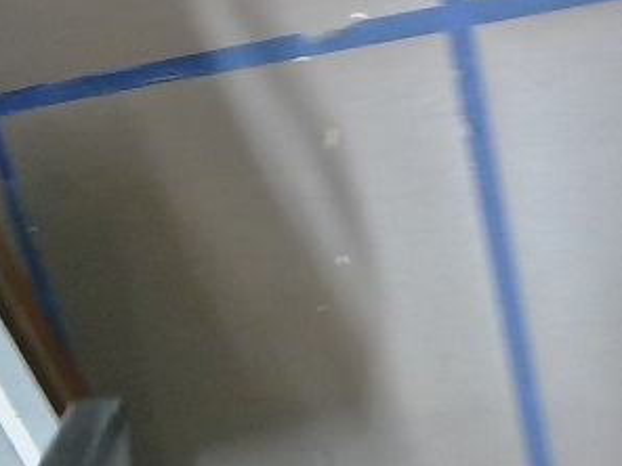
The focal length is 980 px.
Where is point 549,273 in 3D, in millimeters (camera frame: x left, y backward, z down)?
(-92, -376, 16)

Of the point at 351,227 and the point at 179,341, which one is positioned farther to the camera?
the point at 179,341

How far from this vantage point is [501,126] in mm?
360

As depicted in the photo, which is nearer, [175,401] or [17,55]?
[17,55]

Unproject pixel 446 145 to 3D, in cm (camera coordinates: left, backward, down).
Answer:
(-5.2, -37.2, -3.3)

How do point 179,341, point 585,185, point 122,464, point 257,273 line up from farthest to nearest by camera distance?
point 179,341 → point 257,273 → point 585,185 → point 122,464

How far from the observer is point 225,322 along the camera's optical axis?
453 millimetres

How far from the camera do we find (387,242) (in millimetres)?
401

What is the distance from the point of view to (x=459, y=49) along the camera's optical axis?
35.5cm

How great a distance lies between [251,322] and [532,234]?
5.50 inches

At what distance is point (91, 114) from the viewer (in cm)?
43.8

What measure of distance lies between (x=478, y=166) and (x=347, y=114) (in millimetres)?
55

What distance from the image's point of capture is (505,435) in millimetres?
414

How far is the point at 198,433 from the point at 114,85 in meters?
0.175

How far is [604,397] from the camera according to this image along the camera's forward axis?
1.270 ft

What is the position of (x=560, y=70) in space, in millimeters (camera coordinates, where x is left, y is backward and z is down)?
(-88, -342, -58)

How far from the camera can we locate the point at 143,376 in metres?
0.487

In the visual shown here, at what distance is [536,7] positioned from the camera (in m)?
0.337

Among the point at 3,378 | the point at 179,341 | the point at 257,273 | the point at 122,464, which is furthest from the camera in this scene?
the point at 179,341

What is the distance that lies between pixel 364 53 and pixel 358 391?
0.153 metres

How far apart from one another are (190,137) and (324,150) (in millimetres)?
63

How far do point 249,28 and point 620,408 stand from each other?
0.210 m

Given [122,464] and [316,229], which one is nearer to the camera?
[122,464]
